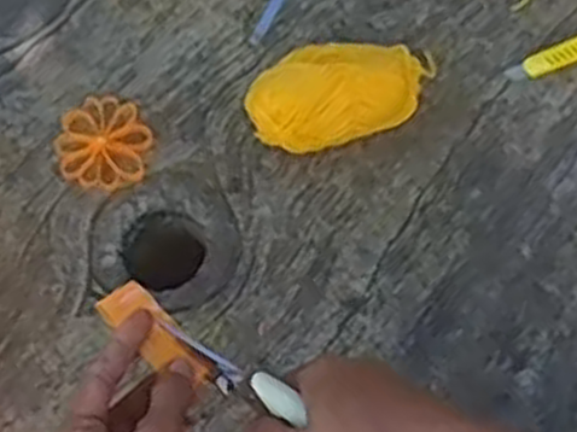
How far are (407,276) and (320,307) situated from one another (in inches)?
2.38

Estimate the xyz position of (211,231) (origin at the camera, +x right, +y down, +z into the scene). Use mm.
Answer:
(-52, 11, 650)

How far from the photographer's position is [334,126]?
642 millimetres

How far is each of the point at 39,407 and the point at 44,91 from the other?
0.226 metres

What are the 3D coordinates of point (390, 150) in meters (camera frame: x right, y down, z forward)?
(0.069, -0.044, 0.675)

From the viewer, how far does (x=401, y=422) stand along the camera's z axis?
1.315 feet

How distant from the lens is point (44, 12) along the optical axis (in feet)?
2.322

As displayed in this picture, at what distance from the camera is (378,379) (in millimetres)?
429

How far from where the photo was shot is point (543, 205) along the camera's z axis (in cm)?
66.3

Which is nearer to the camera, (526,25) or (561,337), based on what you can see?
(561,337)

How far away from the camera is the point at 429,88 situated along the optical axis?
27.45 inches

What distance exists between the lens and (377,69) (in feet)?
2.095

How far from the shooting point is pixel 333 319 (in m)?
0.627

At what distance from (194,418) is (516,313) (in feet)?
0.717

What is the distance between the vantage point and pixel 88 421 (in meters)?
0.448

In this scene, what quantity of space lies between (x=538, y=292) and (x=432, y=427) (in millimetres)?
266

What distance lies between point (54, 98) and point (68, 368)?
195mm

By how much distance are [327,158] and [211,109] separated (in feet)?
0.292

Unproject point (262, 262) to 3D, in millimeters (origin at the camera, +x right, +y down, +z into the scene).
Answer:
(-17, 31, 642)
